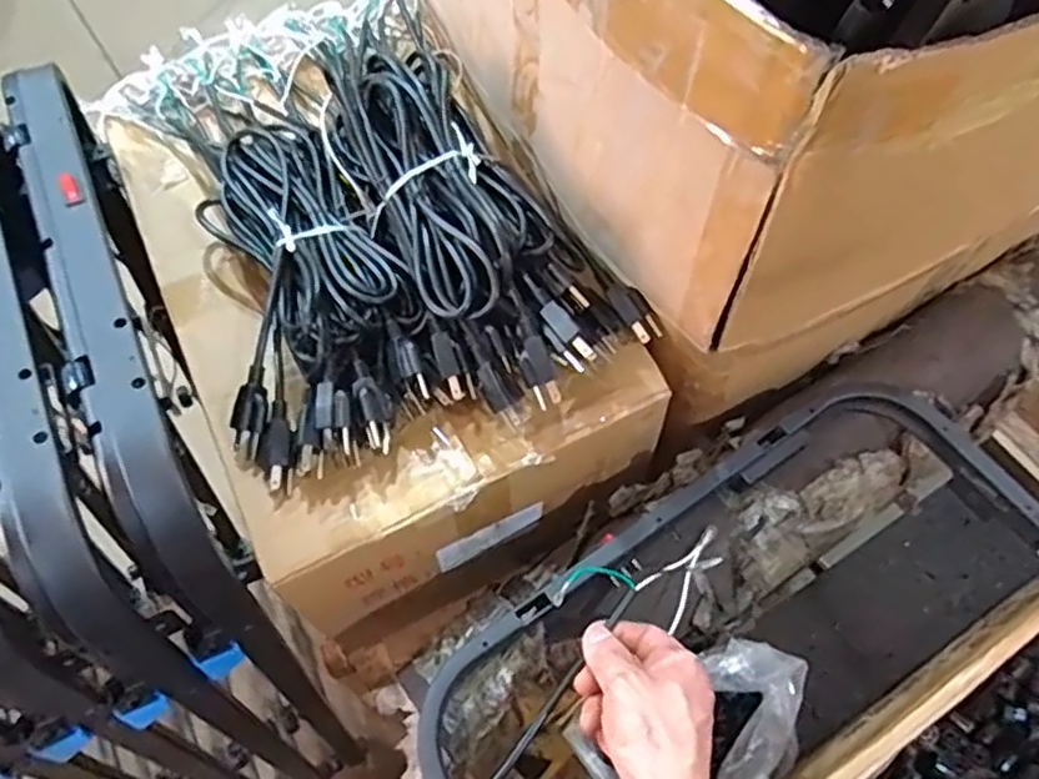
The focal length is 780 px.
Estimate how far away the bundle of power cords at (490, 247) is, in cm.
65.3
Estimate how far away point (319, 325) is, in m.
0.617
